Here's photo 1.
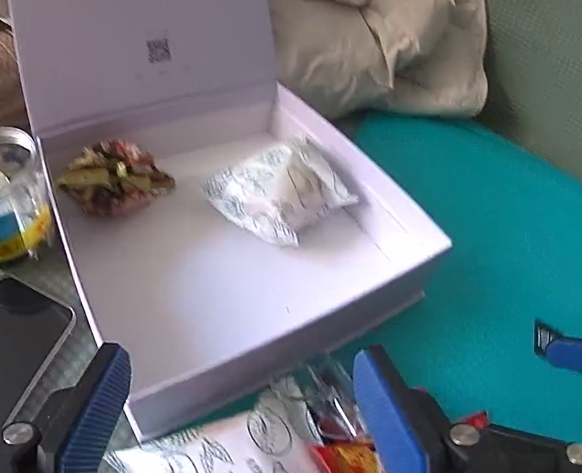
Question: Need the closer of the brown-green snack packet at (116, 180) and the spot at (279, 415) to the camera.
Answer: The spot at (279, 415) is closest.

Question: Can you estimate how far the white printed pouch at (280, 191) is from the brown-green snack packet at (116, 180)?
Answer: My estimate is 4.7 inches.

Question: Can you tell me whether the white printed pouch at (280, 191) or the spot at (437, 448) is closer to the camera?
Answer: That's the spot at (437, 448).

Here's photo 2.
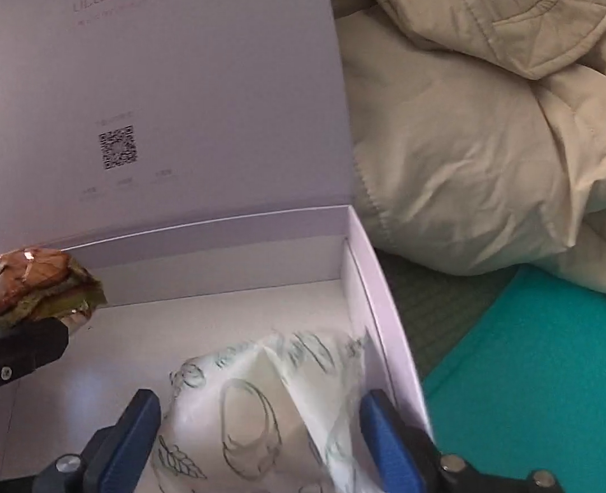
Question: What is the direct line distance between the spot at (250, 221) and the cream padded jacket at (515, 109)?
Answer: approx 6.3 inches

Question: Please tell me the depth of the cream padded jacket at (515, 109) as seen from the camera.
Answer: Roughly 6.2 inches from the viewpoint.

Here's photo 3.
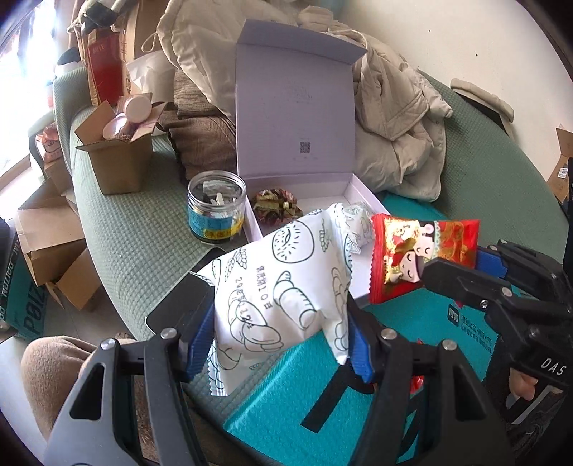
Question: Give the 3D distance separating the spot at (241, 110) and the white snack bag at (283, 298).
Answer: The distance is about 11.7 inches.

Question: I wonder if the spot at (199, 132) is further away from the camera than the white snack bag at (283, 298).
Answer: Yes

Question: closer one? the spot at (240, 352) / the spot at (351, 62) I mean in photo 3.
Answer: The spot at (240, 352) is in front.

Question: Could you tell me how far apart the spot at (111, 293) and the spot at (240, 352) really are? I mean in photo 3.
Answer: It comes to 10.6 inches.

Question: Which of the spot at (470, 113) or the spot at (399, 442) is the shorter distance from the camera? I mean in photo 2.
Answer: The spot at (399, 442) is the nearer one.

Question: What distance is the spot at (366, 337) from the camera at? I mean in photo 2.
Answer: 6.1 inches.

